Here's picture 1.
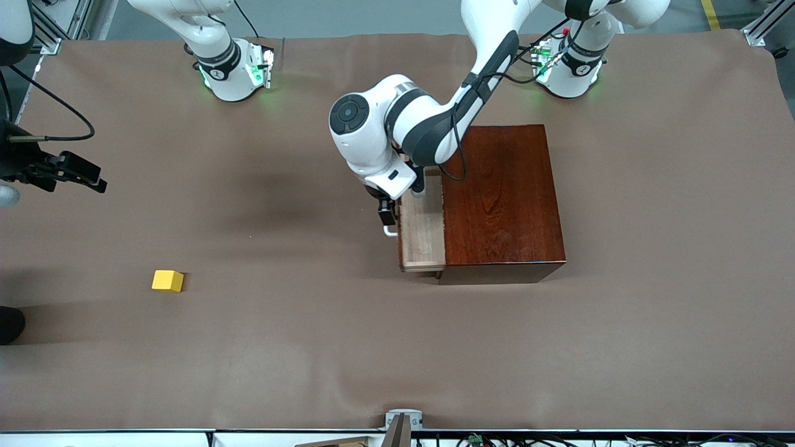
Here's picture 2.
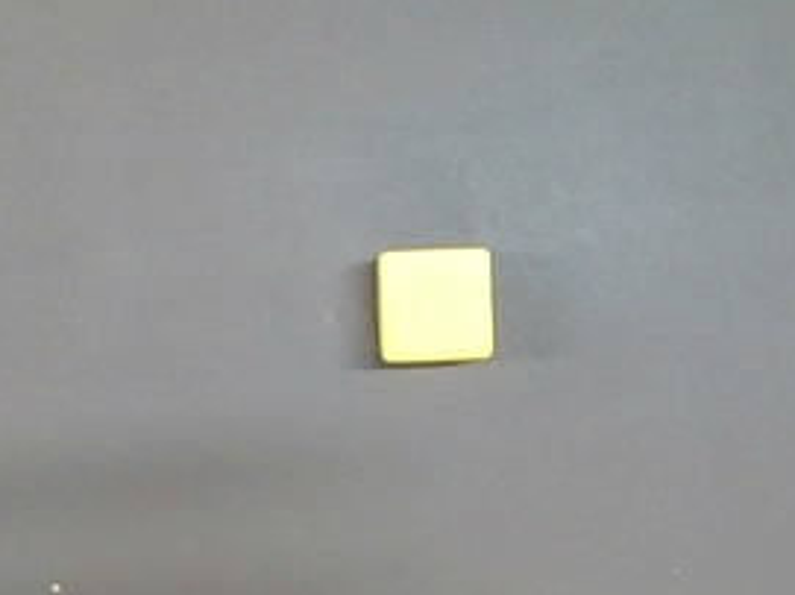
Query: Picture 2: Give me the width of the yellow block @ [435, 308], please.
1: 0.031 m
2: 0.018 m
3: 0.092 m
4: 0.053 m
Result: 4: 0.053 m
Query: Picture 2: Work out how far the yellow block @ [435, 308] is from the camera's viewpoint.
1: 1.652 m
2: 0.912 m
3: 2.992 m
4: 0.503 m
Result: 4: 0.503 m
